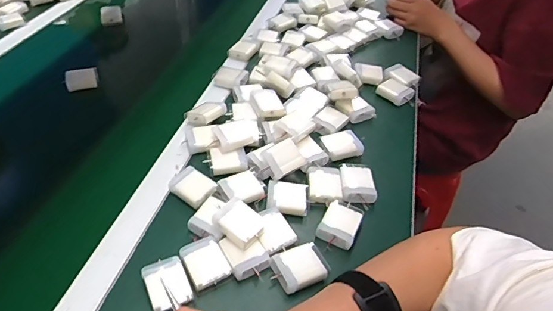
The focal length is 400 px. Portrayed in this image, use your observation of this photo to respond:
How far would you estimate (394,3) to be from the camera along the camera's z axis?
2.801 feet

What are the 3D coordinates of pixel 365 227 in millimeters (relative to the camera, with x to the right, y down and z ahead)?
(105, 87, 494)

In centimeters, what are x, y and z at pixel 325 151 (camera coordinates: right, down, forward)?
(6.4, -0.6, 55.3)

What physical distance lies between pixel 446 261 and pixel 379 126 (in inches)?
11.38

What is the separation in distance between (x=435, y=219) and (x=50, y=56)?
120.7 centimetres

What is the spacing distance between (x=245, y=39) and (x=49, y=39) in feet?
1.967

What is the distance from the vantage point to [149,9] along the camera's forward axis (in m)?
2.485

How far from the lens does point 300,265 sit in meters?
0.433

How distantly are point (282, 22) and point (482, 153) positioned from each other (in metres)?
0.531

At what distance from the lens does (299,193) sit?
1.643ft

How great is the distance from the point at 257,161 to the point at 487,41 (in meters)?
0.550

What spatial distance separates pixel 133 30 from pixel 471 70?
2.303m

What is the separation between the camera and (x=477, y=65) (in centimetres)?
80.6

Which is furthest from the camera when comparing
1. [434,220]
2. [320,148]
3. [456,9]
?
[434,220]

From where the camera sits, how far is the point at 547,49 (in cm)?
73.4

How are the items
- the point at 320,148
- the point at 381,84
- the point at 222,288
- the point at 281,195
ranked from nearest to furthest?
the point at 222,288
the point at 281,195
the point at 320,148
the point at 381,84

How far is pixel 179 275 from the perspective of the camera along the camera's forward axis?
40.3 centimetres

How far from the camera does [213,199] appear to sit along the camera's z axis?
1.554ft

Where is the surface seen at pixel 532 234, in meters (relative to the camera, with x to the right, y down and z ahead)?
(1.013, 0.315, 1.707)

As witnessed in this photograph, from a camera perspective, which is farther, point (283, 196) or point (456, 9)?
point (456, 9)

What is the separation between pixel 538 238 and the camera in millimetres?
1716

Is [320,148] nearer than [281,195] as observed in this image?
No
